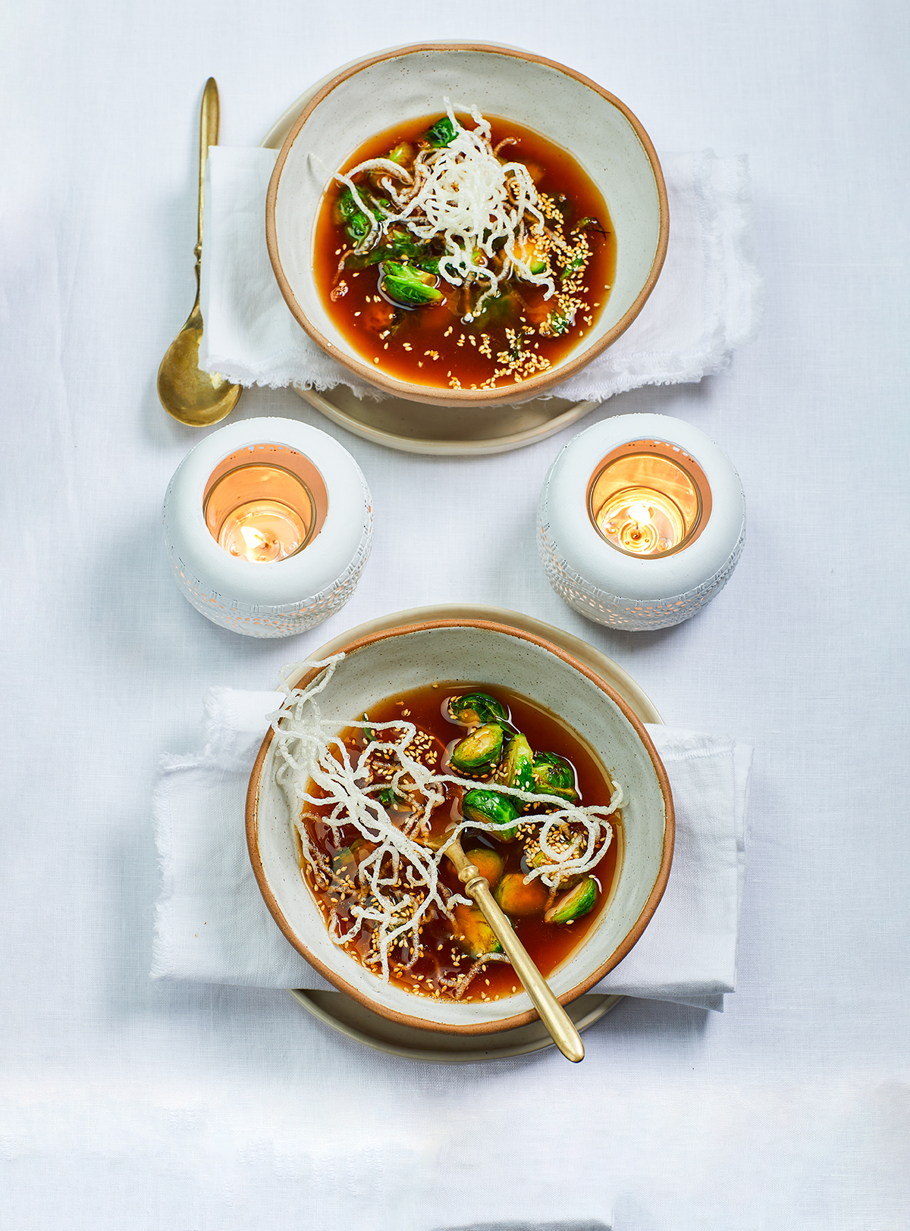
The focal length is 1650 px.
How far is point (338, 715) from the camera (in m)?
0.832
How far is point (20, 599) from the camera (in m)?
0.876
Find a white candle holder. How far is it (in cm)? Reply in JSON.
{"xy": [309, 517], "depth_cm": 84.2}
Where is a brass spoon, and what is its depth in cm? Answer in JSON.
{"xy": [185, 349], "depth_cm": 87.4}
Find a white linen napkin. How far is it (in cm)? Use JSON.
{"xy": [260, 954], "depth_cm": 82.6}
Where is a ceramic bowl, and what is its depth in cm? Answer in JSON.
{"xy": [538, 684], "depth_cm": 82.4}
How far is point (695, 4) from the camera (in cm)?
92.2
